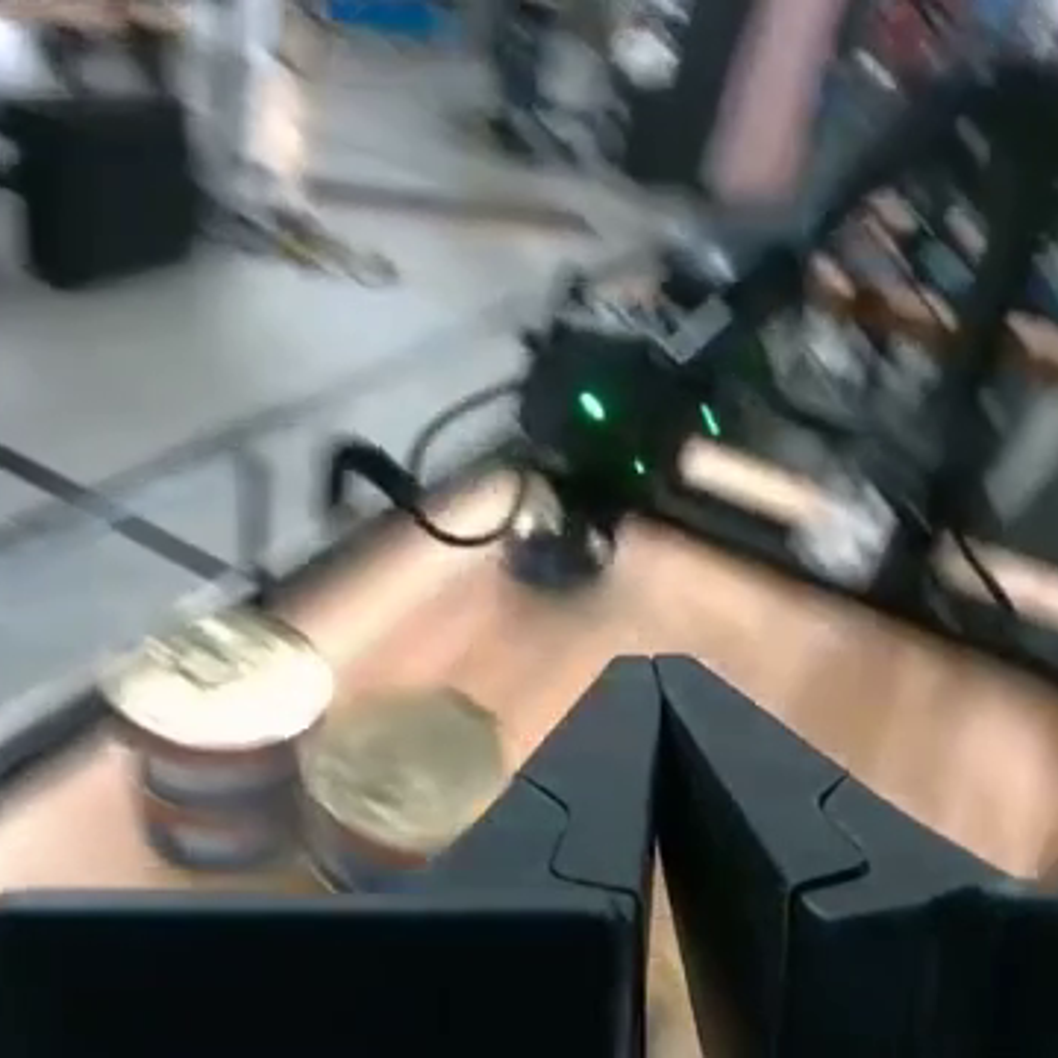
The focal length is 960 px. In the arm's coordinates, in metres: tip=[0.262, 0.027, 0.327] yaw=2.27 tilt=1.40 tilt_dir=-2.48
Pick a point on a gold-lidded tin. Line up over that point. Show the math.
Gold-lidded tin: pixel (401, 759)
Where the gripper would land: below the picture
Offset right in the picture ~ -0.045 m
Offset up in the picture ~ 0.205 m
Picture right, in the arm's axes = (cos(yaw), sin(yaw)) = (cos(2.27), sin(2.27)) = (-0.644, 0.765)
Picture up, in the arm's axes = (-sin(yaw), cos(yaw)) = (-0.765, -0.644)
Move = offset right * picture right + offset up * picture up = -0.045 * (-0.644, 0.765) + 0.205 * (-0.765, -0.644) = (-0.128, -0.166) m
New position = tip + move = (0.262, 0.027) + (-0.128, -0.166) = (0.134, -0.139) m
Distance to move = sqrt((-0.128)**2 + (-0.166)**2) = 0.210 m
Lined up already (within 0.02 m)? 0.210 >= 0.02, so no
